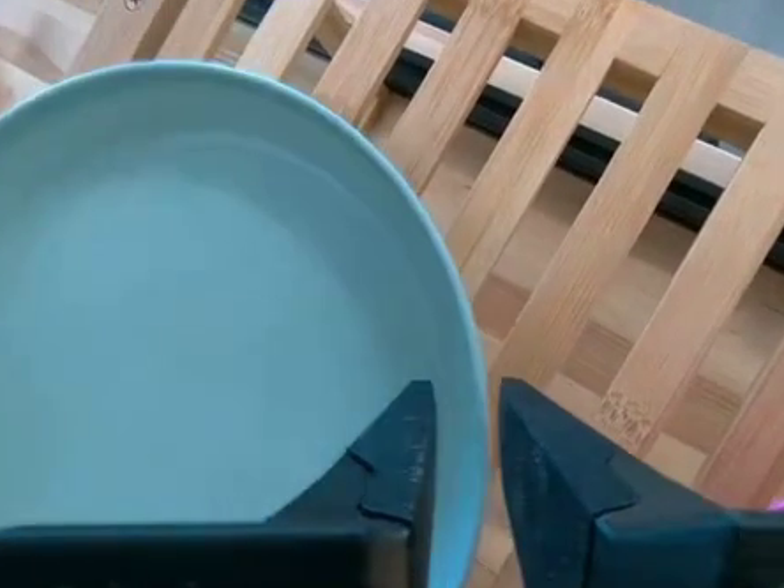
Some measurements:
Teleop check — nudging the hand 8 cm forward, would it still be short of the sage plate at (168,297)?
a) Yes
b) No
-> b) No
L/R offset to the sage plate from the tips?
a) left 7.4 cm
b) right 7.4 cm
-> a) left 7.4 cm
How much up-down offset separates the sage plate from the TCP's approach line in the tool frame?
-> up 0.6 cm
